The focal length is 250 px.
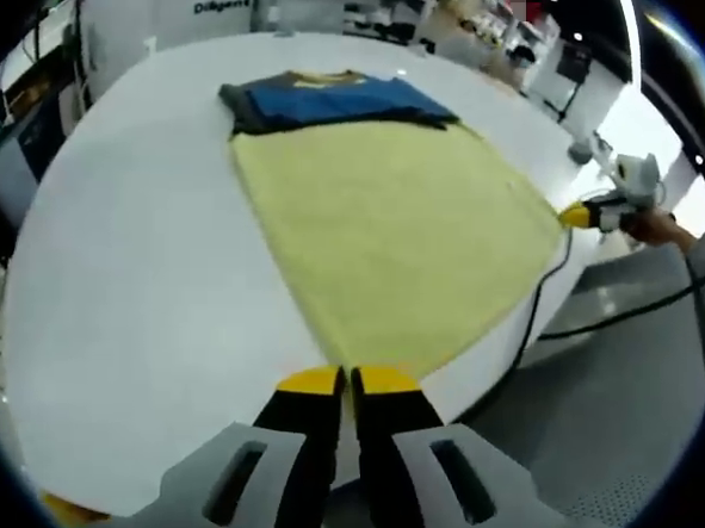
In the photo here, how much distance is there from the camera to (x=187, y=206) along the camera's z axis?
160 millimetres

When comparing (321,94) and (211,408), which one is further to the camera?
(321,94)

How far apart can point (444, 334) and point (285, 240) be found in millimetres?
121

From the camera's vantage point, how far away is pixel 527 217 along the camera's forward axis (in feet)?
0.842

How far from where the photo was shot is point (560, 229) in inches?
10.79

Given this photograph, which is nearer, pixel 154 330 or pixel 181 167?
pixel 154 330

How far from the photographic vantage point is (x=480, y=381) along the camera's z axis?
14.1cm

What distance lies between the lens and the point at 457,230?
206 millimetres

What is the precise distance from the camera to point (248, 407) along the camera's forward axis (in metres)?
0.107

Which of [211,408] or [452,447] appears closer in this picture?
[452,447]

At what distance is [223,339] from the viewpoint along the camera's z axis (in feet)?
0.401

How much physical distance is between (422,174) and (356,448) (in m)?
0.237

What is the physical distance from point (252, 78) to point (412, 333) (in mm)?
436

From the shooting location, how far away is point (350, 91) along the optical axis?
0.298 m

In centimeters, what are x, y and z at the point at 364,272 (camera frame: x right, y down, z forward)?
(0.8, 0.5, 16.4)

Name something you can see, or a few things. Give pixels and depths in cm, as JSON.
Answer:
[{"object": "yellow cloth", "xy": [395, 236], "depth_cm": 18.5}, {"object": "white table", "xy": [140, 291], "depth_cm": 11.9}, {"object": "blue garment", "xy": [329, 98], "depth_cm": 26.7}]

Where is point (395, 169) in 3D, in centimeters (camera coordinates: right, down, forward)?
(4.2, -9.0, 23.0)

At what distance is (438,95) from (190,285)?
0.567 meters
